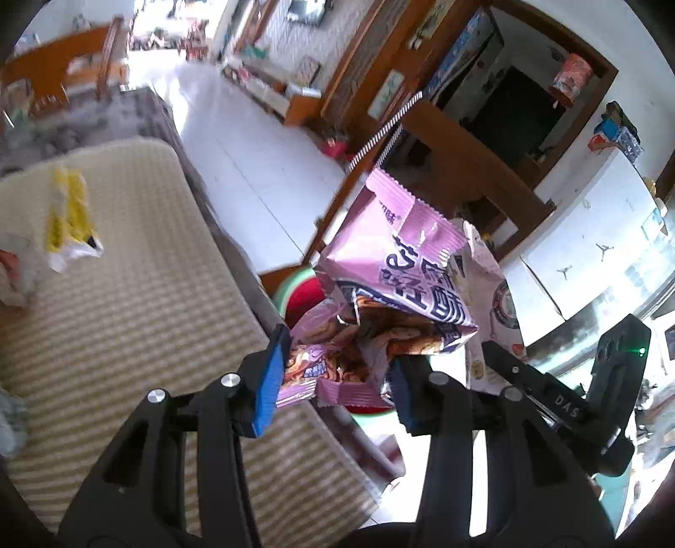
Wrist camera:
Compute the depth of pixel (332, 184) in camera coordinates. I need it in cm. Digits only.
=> 192.9
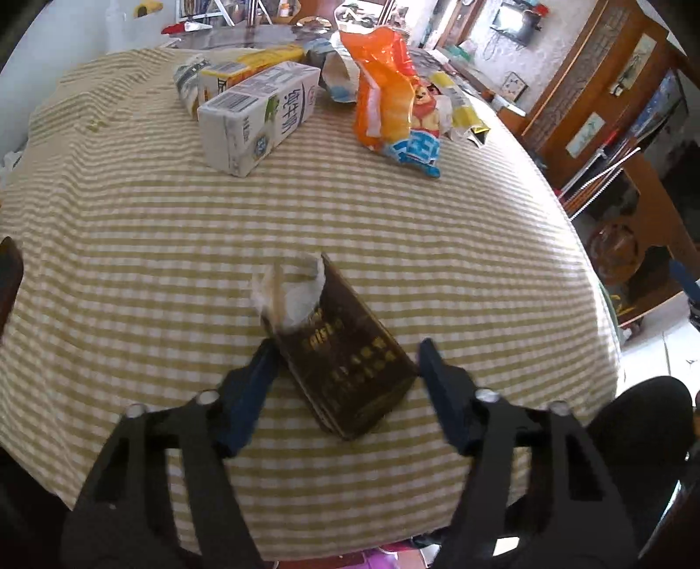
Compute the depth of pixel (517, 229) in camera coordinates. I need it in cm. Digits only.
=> 22.1
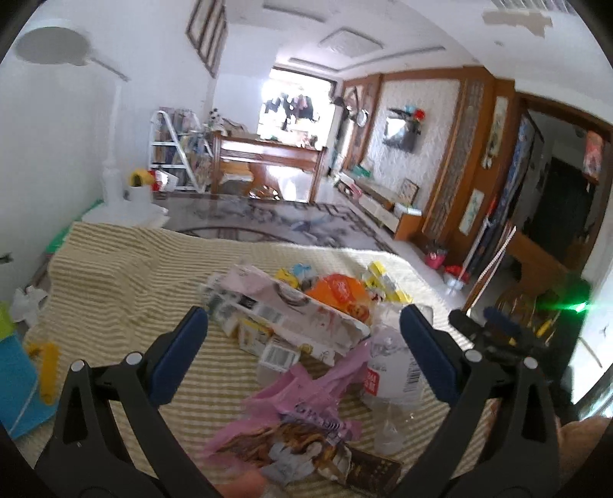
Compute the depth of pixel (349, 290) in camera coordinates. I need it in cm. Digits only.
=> 31.5
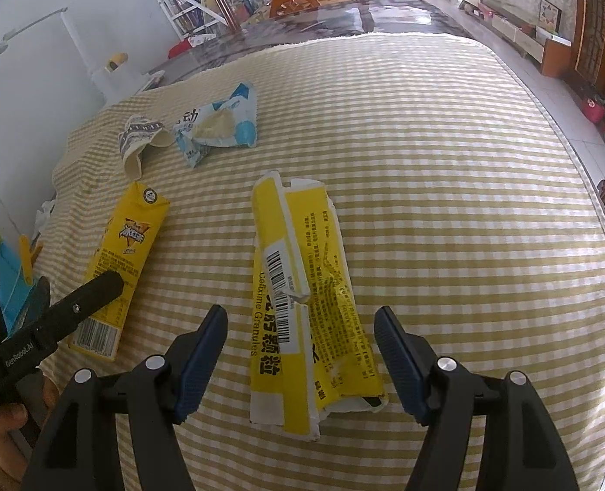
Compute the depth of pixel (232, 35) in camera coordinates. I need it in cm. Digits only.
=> 49.5
